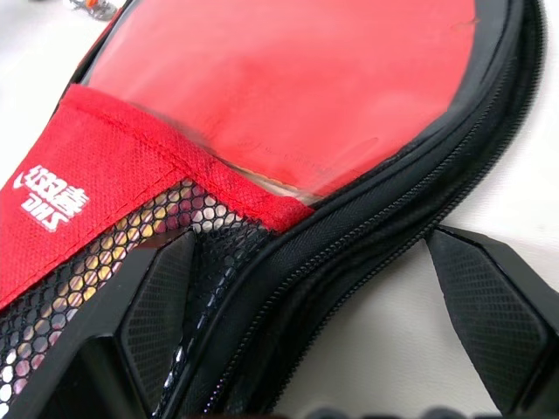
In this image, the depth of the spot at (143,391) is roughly 6.5 centimetres.
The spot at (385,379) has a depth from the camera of 9.5 centimetres.
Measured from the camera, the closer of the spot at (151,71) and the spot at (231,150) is the spot at (231,150).
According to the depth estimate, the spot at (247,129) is 11.5 centimetres from the camera.
